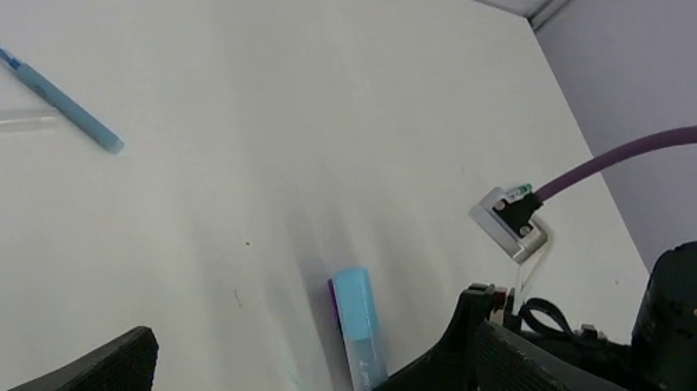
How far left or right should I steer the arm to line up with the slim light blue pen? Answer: 7.5 inches left
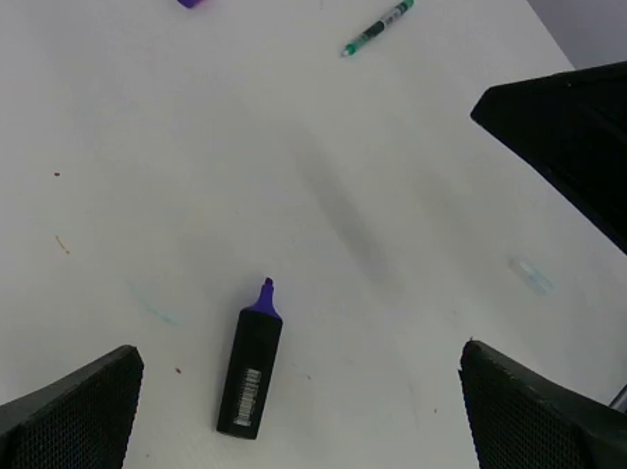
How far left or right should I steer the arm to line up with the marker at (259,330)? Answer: 0.9 inches left
